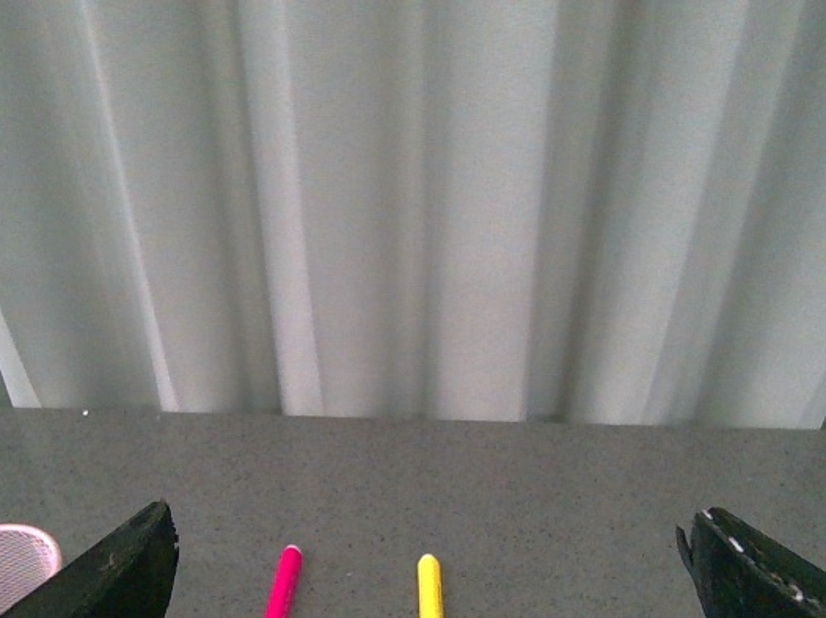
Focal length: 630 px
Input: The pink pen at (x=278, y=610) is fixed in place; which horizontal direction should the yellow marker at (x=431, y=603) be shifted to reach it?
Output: Left.
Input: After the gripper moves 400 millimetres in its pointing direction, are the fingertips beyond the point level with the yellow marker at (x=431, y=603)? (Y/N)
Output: Y.
